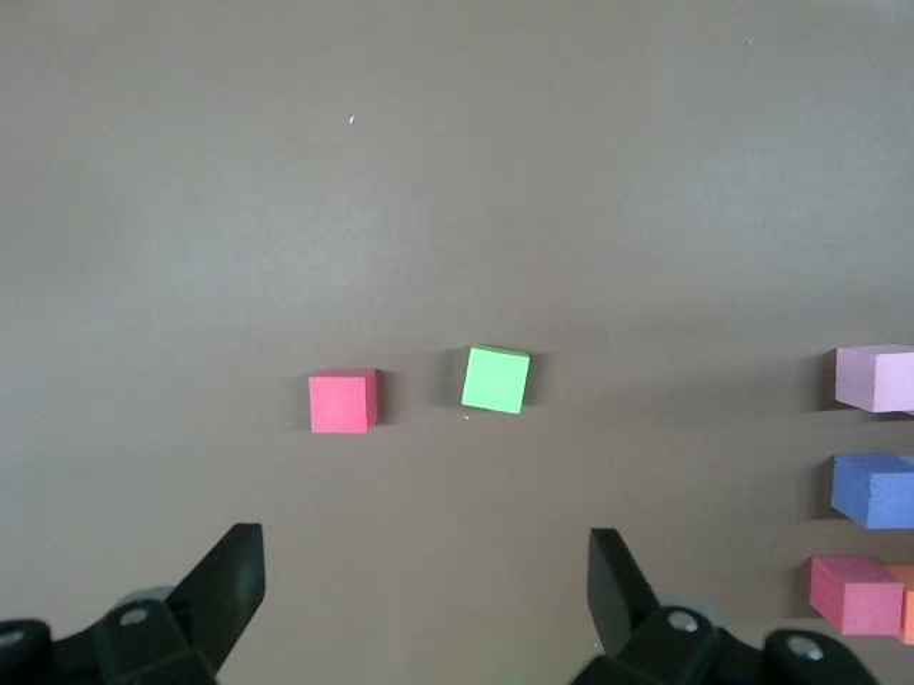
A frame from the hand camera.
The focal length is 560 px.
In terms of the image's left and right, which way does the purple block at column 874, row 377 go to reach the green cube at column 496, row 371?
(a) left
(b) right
a
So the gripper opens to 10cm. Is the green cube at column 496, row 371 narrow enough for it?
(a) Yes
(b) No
a
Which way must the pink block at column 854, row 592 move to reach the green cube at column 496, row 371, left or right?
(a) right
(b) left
b
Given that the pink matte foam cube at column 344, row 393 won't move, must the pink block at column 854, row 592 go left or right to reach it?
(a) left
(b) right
a
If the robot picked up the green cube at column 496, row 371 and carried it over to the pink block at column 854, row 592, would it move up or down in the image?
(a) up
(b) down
b
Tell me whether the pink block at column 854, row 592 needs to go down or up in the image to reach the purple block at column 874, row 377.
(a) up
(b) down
a
